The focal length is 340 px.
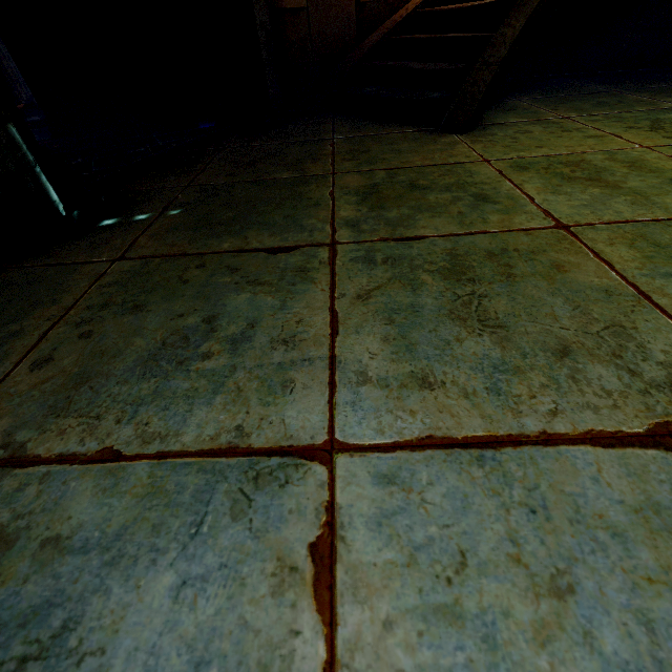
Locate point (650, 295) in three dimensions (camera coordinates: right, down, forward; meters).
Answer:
(1.13, -0.14, 1.20)

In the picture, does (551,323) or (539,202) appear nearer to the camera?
(551,323)

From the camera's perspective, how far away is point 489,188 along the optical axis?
2.06 m

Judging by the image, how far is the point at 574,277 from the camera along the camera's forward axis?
1317mm

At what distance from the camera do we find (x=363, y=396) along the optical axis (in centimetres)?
97

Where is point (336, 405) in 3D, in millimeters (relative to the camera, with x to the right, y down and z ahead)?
(1, 199, 956)

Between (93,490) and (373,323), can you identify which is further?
(373,323)

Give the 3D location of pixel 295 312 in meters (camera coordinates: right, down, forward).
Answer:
(-0.16, -0.09, 1.29)

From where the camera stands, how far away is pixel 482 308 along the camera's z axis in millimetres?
1225

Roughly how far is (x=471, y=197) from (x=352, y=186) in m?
0.78

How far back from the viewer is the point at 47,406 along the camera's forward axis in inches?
40.8

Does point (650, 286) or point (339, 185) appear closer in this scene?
point (650, 286)

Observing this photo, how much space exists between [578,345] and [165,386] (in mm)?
1303

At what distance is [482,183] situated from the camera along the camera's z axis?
2137mm

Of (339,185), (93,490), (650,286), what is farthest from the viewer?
(339,185)

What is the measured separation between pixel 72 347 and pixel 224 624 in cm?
110

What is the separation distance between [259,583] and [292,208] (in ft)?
6.25

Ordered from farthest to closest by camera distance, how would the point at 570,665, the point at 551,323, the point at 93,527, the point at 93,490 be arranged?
1. the point at 551,323
2. the point at 93,490
3. the point at 93,527
4. the point at 570,665

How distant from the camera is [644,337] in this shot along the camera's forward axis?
106cm

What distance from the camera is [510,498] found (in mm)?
738

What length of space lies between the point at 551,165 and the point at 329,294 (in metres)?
2.01

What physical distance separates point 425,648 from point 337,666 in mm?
152

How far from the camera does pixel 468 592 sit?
62 centimetres
